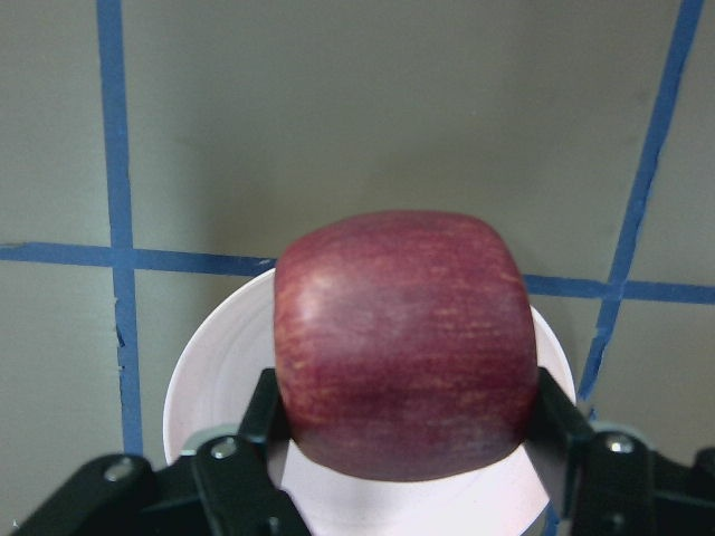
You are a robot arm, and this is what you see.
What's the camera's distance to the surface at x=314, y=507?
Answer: 28.9 centimeters.
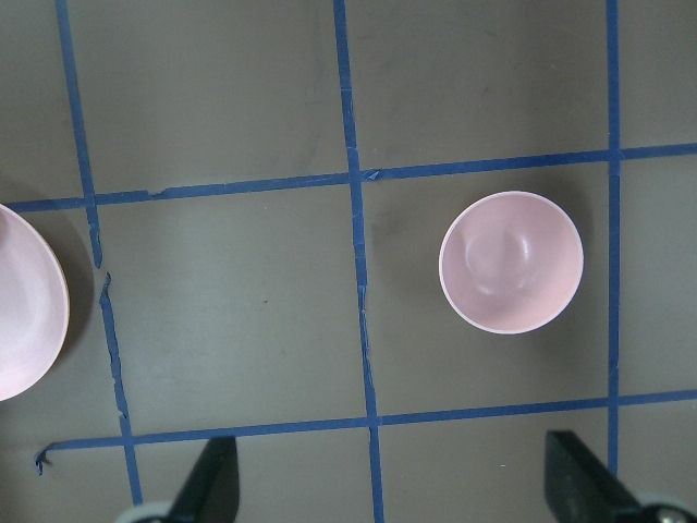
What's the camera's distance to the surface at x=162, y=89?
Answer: 44.6 centimeters.
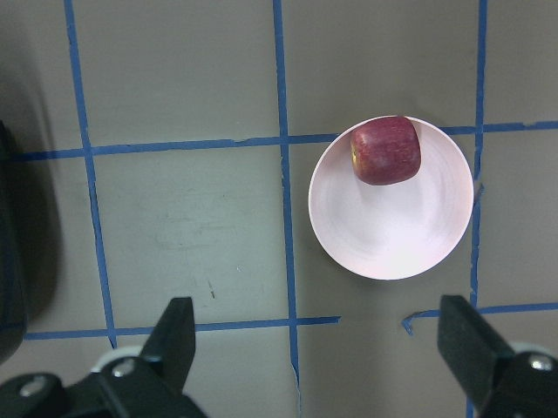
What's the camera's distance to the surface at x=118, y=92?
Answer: 48.5 centimeters.
